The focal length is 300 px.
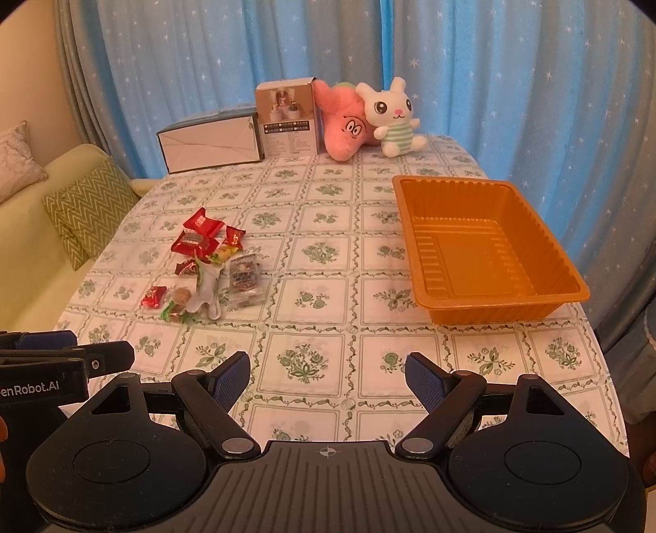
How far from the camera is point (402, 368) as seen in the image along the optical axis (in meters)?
0.30

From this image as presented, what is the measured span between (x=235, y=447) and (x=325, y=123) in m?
0.75

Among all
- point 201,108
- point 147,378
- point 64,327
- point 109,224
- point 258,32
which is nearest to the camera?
point 147,378

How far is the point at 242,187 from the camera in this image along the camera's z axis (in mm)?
614

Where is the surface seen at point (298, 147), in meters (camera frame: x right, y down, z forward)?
(-0.068, -0.333, 0.699)

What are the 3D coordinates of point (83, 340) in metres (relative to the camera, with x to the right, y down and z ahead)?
(-0.365, 0.085, 0.351)

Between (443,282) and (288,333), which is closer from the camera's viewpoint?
(288,333)

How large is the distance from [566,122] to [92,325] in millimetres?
1226

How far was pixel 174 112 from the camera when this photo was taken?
1.04 meters

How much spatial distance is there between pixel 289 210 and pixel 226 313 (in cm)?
23.5

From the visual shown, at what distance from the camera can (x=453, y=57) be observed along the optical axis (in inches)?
24.75

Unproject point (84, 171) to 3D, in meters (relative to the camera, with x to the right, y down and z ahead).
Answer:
(-1.115, -0.521, 1.019)

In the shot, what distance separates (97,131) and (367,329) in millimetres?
1704

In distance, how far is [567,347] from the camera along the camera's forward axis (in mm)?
284

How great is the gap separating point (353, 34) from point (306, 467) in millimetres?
924

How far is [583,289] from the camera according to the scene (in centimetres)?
25.9

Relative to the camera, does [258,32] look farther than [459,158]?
Yes

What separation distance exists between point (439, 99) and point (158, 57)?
3.568 ft

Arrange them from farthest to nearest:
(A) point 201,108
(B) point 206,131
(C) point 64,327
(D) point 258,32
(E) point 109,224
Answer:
(E) point 109,224, (A) point 201,108, (D) point 258,32, (B) point 206,131, (C) point 64,327

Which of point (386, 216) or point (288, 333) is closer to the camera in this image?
point (288, 333)

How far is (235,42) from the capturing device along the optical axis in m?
0.77

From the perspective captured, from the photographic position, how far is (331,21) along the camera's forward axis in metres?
0.65

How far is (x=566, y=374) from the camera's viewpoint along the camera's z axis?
26.0cm
